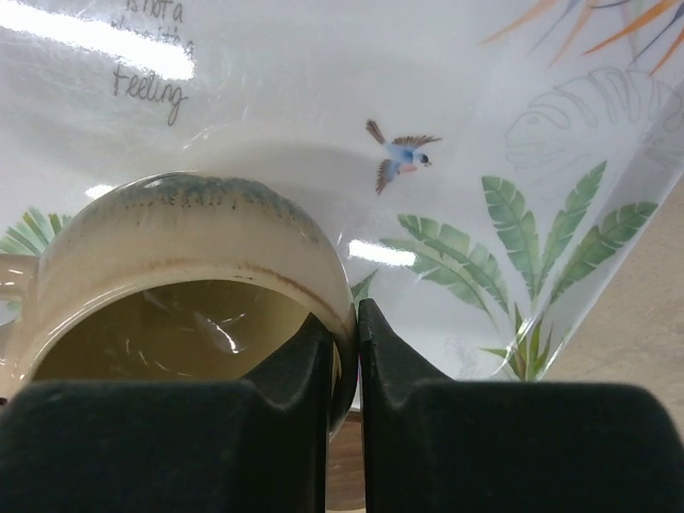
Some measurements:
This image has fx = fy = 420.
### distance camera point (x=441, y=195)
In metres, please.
0.185 metres

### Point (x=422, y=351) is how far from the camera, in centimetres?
22.7 centimetres

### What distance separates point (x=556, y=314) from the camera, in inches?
8.3 inches

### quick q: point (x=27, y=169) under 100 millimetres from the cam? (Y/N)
N

